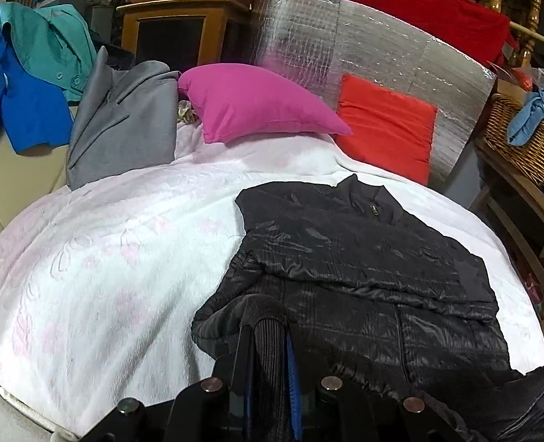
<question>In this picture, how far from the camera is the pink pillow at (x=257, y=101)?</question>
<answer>21.4 inches.</answer>
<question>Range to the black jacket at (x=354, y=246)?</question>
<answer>14.3 inches.</answer>
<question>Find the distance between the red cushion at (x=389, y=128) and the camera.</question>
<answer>34.5 inches.</answer>
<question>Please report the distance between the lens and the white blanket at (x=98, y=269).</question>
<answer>12.3 inches.</answer>
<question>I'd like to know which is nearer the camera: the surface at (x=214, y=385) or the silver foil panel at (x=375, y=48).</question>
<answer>The surface at (x=214, y=385).</answer>
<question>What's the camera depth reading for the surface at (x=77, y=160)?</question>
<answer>18.3 inches.</answer>
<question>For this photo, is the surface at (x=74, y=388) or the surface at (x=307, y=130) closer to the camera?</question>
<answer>The surface at (x=74, y=388).</answer>
